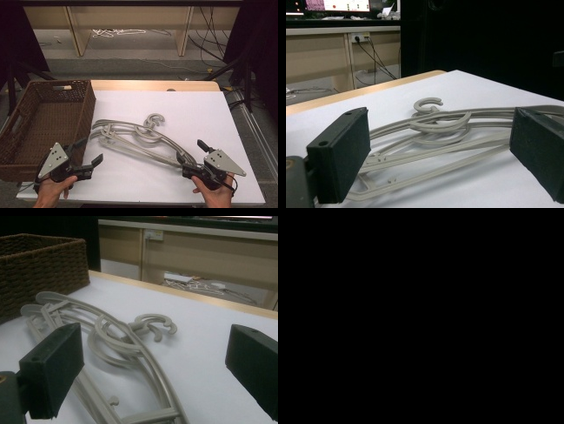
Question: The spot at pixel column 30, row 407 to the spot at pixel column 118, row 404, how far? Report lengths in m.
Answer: 0.172 m

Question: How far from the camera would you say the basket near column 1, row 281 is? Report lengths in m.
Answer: 0.343 m

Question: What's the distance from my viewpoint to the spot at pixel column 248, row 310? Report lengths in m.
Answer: 0.463 m

